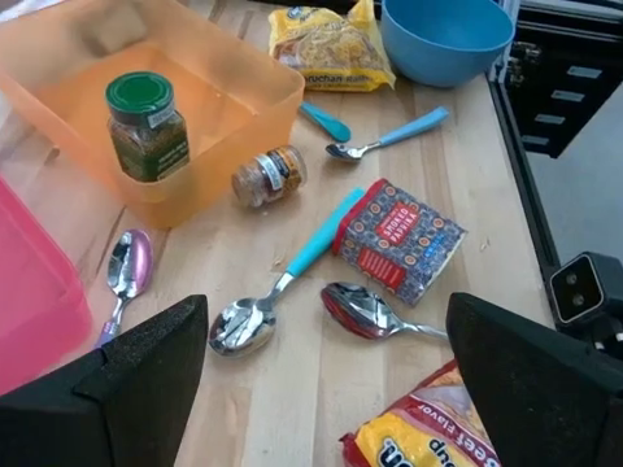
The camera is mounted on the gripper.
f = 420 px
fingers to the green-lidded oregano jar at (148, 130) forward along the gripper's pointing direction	194 mm
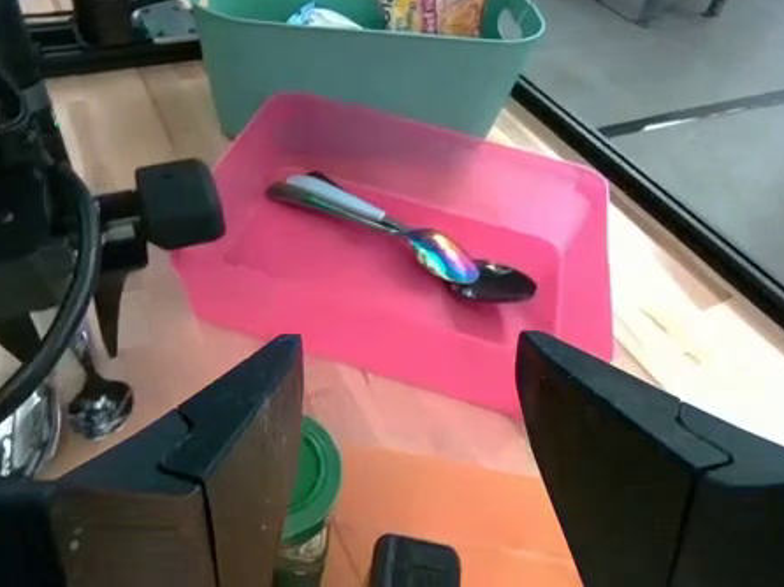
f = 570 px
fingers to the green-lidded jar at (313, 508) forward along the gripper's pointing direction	49 mm
